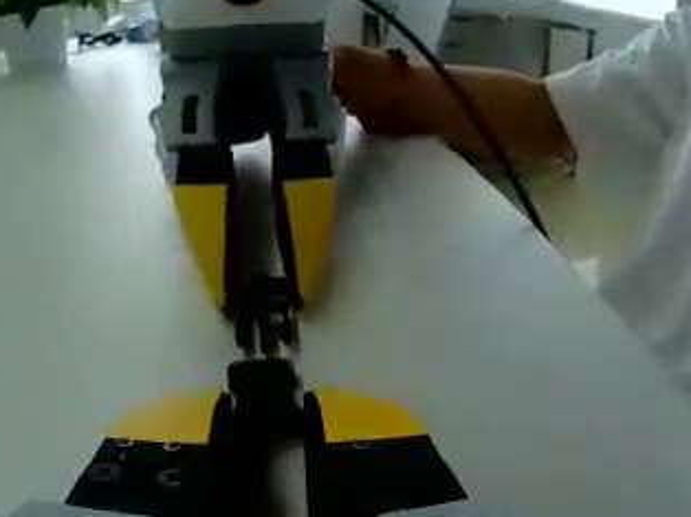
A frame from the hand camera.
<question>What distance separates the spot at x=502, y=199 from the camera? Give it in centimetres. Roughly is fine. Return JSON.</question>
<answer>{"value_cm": 26}</answer>
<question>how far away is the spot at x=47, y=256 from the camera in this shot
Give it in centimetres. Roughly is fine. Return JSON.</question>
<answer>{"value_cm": 19}</answer>
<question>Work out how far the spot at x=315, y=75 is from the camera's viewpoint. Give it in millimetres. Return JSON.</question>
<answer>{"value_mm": 222}</answer>
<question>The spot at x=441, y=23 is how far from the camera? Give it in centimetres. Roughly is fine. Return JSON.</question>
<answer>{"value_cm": 120}</answer>
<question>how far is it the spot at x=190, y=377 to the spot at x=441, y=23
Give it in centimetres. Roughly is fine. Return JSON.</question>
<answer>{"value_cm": 131}</answer>
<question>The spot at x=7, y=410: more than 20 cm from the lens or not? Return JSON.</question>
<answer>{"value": false}</answer>
